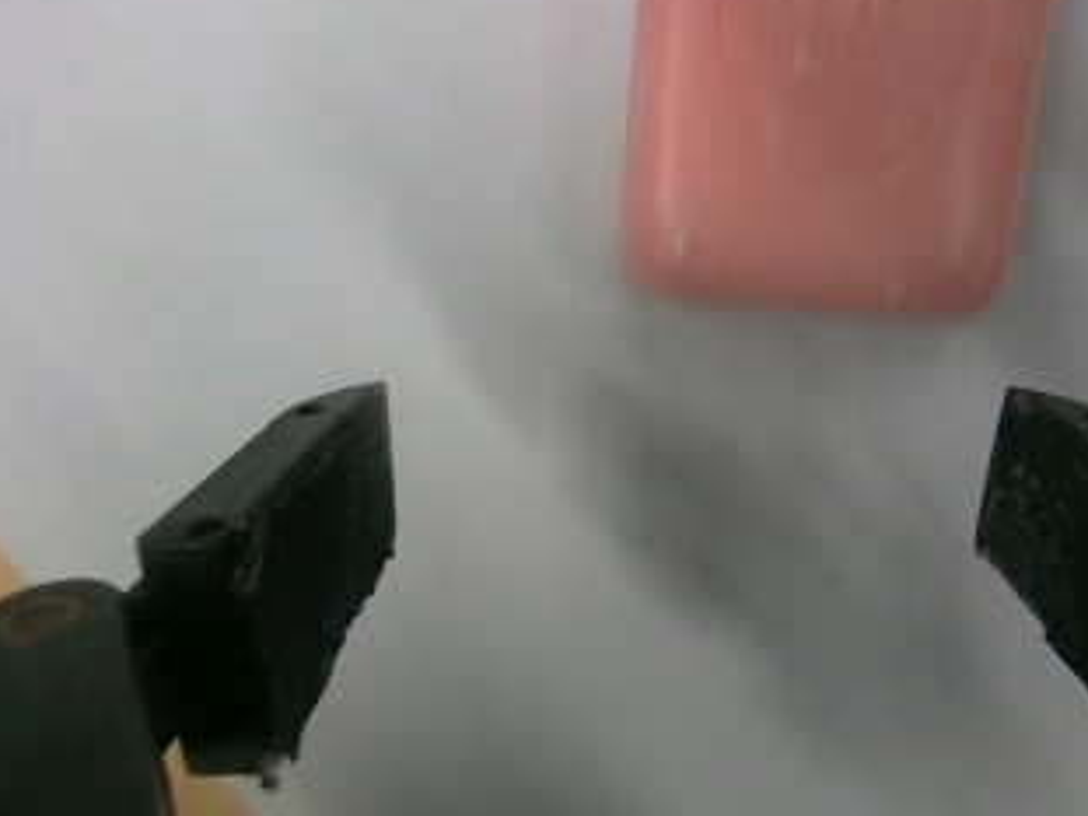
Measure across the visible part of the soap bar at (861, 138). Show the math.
Physical size ≈ 5.1 cm
Edges: (627, 121), (1025, 150)
Size in pixels = sqrt((1025 - 627)^2 + (150 - 121)^2) = 399 px
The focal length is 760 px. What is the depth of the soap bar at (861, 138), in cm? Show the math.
Depth = focal length * physical size / size in pixels = 760 * 5.1 / 399 = 9.7 cm
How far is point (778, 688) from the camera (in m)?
0.14
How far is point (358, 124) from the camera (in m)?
0.13
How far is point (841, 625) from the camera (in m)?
0.14
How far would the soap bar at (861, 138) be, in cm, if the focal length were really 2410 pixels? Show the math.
Depth = focal length * physical size / size in pixels = 2410 * 5.1 / 399 = 30.8 cm
